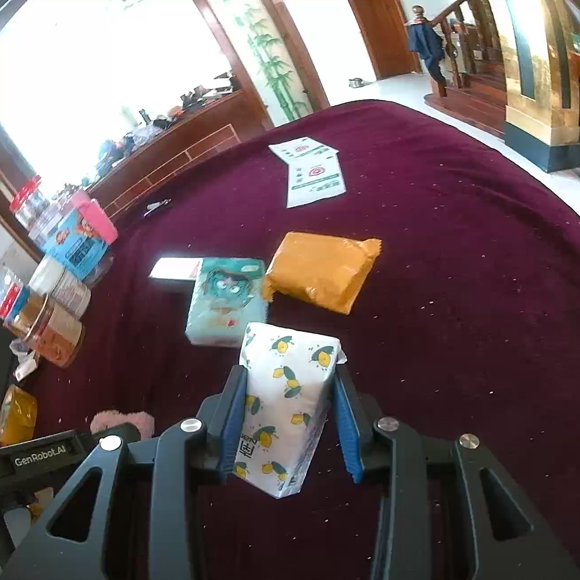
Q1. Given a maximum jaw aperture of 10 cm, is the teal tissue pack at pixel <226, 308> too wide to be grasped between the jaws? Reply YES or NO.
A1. NO

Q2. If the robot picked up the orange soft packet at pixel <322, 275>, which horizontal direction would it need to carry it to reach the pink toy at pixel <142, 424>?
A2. left

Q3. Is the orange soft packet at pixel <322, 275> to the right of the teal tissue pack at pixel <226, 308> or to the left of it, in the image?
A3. right

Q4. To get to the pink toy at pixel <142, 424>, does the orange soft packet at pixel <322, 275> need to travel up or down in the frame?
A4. down

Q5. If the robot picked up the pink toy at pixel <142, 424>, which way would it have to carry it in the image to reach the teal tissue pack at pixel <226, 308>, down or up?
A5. up

